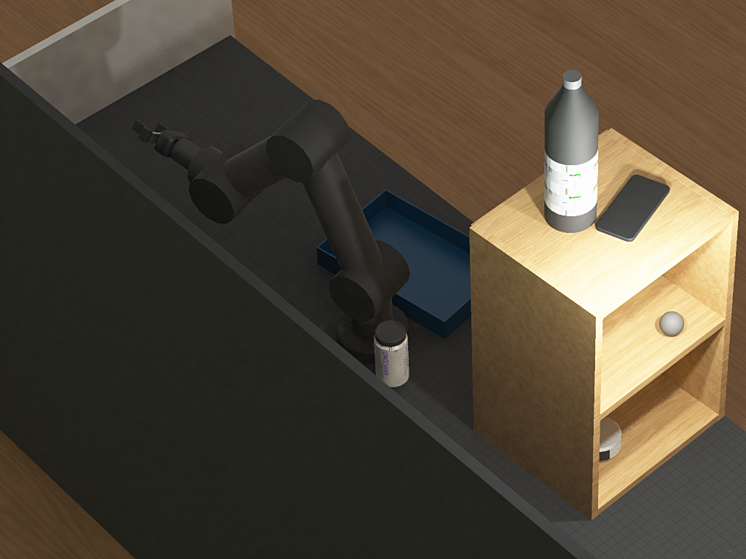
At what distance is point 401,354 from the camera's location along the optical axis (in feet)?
17.340

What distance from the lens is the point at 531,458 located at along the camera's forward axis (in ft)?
16.925

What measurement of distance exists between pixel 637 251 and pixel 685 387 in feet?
1.703

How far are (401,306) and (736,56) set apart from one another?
1733 millimetres

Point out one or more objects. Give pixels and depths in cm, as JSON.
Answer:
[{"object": "phone", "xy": [632, 208], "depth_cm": 490.5}, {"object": "bottle", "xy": [571, 157], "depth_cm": 475.8}]

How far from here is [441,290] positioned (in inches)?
217.08

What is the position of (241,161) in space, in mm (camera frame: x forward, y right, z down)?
(5255, -236, -211)

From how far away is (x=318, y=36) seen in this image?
6.998 m

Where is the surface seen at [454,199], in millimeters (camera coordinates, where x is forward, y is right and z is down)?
(6587, 183, -179)

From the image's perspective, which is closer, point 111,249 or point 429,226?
point 111,249

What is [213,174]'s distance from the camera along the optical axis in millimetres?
5288

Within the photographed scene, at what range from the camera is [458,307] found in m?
5.480

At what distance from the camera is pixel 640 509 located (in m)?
5.124

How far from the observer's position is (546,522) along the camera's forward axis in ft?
14.481

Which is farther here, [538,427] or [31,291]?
[31,291]

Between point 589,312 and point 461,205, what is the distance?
6.039 ft

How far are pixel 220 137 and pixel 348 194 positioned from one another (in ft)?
2.288

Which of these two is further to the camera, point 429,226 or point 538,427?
point 429,226
